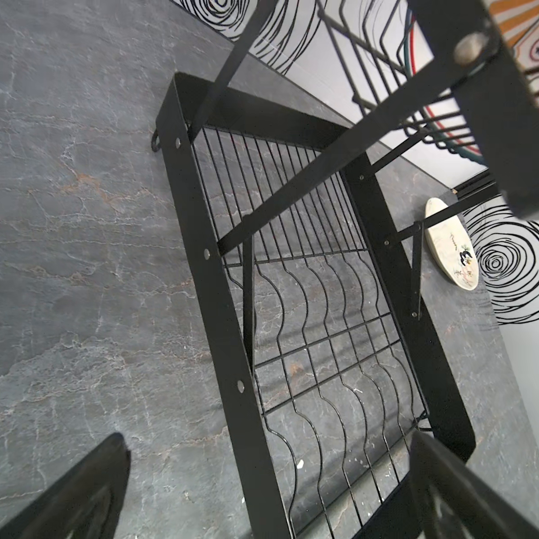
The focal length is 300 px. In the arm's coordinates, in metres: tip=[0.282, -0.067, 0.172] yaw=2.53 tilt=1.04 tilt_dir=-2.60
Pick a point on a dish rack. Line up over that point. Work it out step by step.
Dish rack: at (334, 377)
Spot straight below the gripper: (135, 436)
Gap right in the image ≈ 0.203 m
Gap up in the image ≈ 0.051 m
Image right, in the arm's axes = (cos(yaw), sin(yaw)) = (cos(2.53), sin(2.53)) = (-0.819, 0.574)
Image up, in the arm's axes = (-sin(yaw), cos(yaw)) = (-0.574, -0.819)
Move = gap right × image right + gap up × image up = 0.203 × (-0.819, 0.574) + 0.051 × (-0.574, -0.819) = (-0.196, 0.075) m
Goal = tip + move = (0.282, -0.067) + (-0.196, 0.075) = (0.086, 0.008) m
Length of the move = √((-0.196)² + 0.075²) = 0.210 m
Lined up to begin with (within 0.02 m)? 0.210 ≥ 0.02, so no
